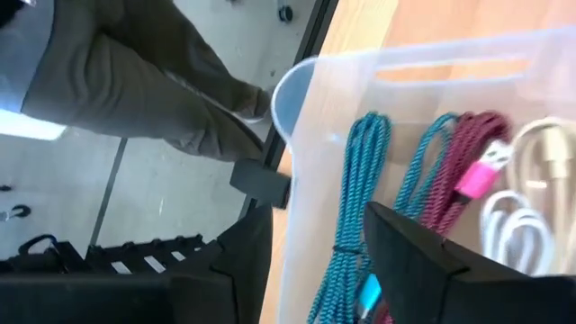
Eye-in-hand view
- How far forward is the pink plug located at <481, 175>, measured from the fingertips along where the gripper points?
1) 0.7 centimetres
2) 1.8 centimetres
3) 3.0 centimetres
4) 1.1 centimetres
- 3
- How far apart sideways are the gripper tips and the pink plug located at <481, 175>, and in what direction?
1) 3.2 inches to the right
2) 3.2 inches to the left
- 1
